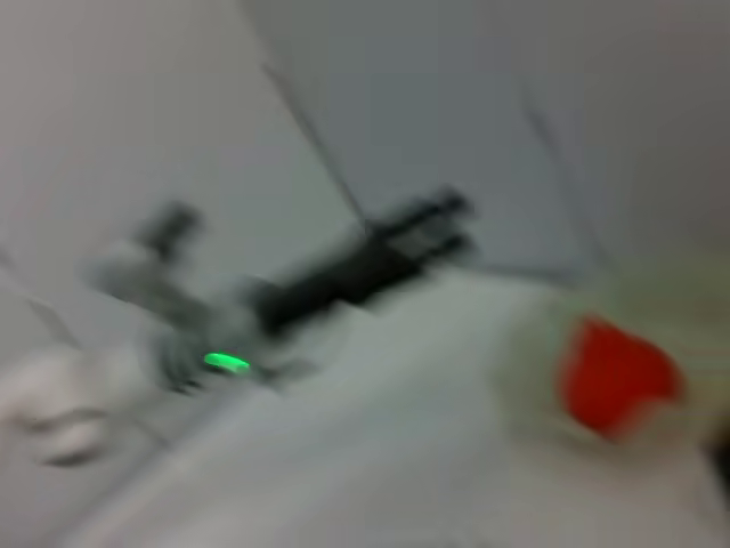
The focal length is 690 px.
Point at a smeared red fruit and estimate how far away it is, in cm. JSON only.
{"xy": [615, 375], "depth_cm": 54.1}
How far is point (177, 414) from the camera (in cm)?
101.4
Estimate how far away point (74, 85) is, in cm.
79.4
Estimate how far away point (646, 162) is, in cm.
57.2
